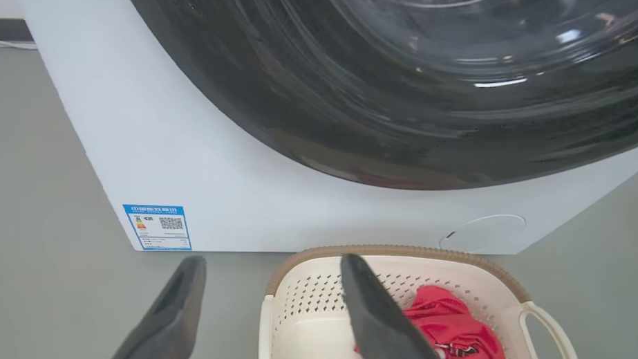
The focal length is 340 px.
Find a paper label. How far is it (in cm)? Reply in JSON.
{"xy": [158, 222], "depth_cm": 41.1}
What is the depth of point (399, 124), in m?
0.27
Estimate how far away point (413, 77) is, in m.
0.25
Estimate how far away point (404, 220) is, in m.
0.43
